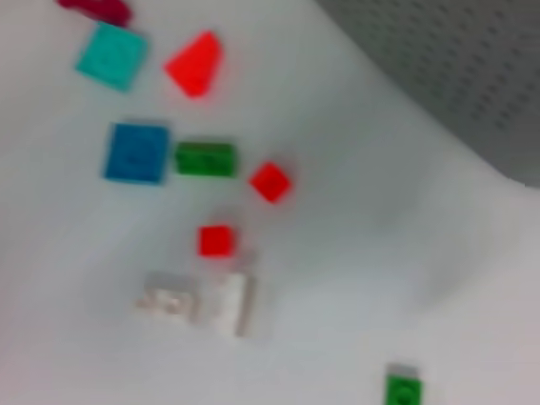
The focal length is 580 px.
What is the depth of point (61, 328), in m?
0.307
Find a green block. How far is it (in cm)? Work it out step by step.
Position in the image: (402, 397)
Edges: (386, 397), (420, 400)
Apparent size = √((420 − 386)² + (400 − 397)²) = 34 px
Physical size ≈ 1.5 cm
Distance from the camera = focal length × physical size ÷ apparent size = 580 × 1.5 ÷ 34 = 25.6 cm
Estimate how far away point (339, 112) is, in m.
0.305
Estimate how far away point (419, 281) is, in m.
0.279
